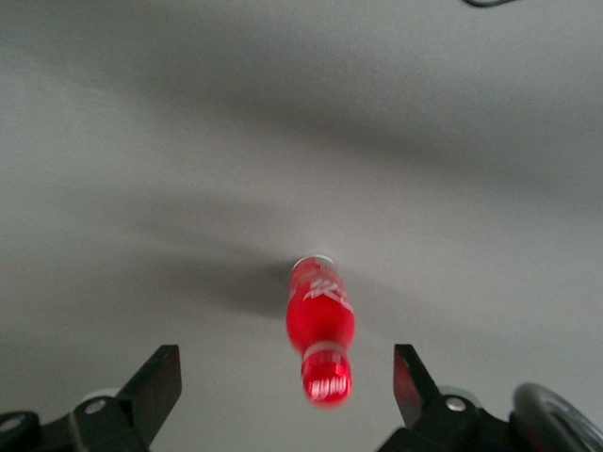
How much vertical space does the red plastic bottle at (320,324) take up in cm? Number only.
17.9

